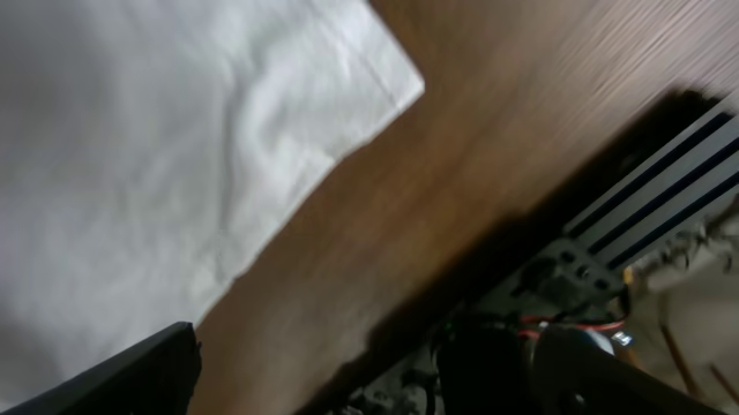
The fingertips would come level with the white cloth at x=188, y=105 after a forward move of 0.150 m.
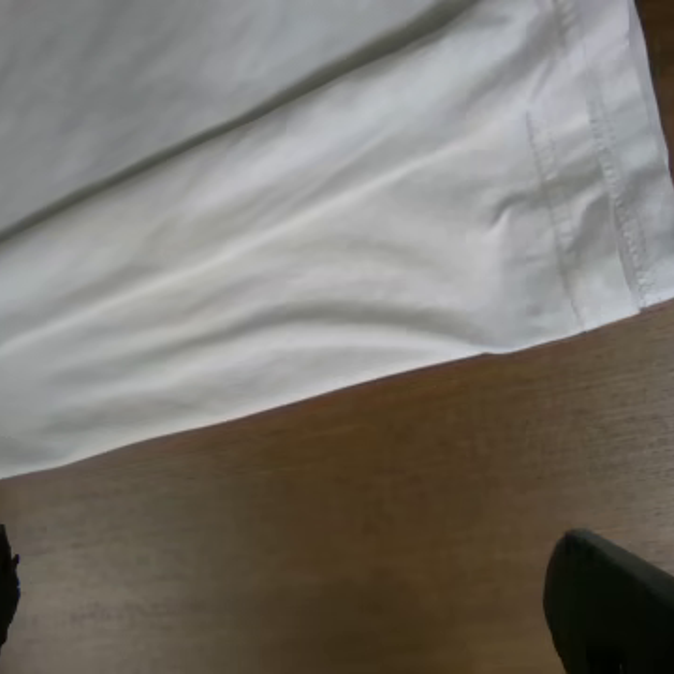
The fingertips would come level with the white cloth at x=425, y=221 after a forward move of 0.169 m.
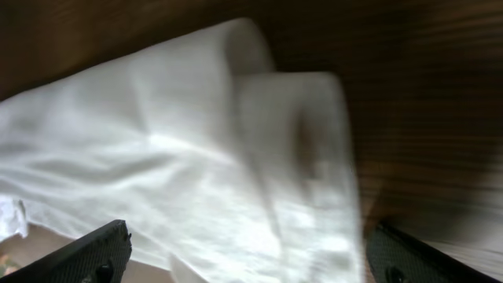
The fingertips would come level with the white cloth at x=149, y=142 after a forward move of 0.053 m.
